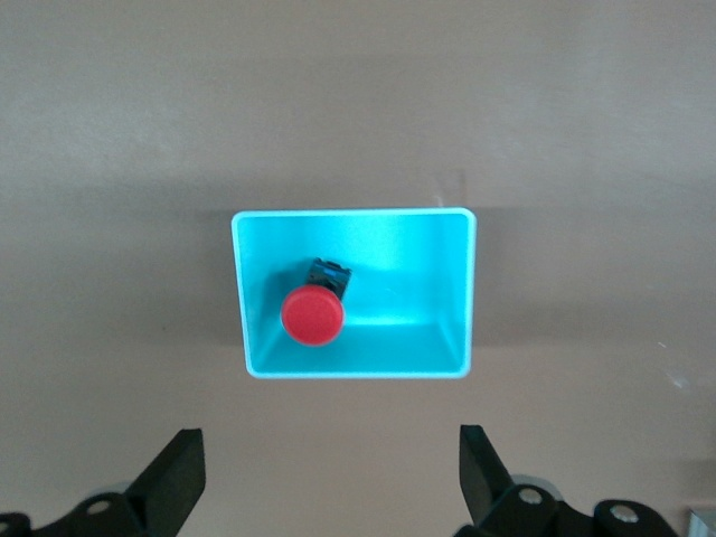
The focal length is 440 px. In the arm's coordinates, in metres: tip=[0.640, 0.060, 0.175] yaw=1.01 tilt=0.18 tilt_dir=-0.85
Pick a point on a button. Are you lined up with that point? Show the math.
Button: pixel (310, 314)
Where the gripper would land: (360, 293)
Gap right in the picture ≈ -0.025 m
Gap up in the picture ≈ 0.012 m (as if seen from straight overhead; perspective puts the point's pixel below the landing spot)
Picture right, in the arm's axes = (cos(yaw), sin(yaw)) = (cos(1.01), sin(1.01)) = (0.532, 0.847)
Picture up, in the arm's axes = (-sin(yaw), cos(yaw)) = (-0.847, 0.532)
Move = gap right * picture right + gap up * picture up = -0.025 * (0.532, 0.847) + 0.012 * (-0.847, 0.532) = (-0.023, -0.015) m
New position = tip + move = (0.640, 0.060) + (-0.023, -0.015) = (0.617, 0.045) m
Length of the move = sqrt((-0.023)^2 + (-0.015)^2) = 0.027 m
Lined up (within 0.02 m)? 0.027 >= 0.02, so no
